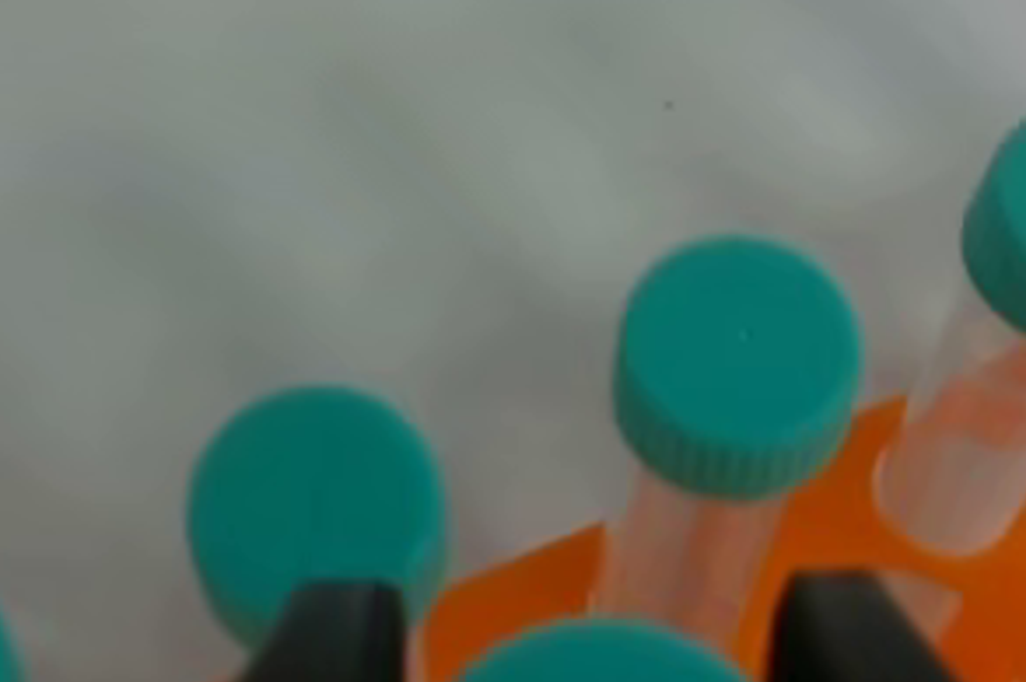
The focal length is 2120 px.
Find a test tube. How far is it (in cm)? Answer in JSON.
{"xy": [737, 347], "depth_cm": 17.6}
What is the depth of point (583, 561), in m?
0.229
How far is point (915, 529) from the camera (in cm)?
23.4
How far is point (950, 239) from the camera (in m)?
0.308
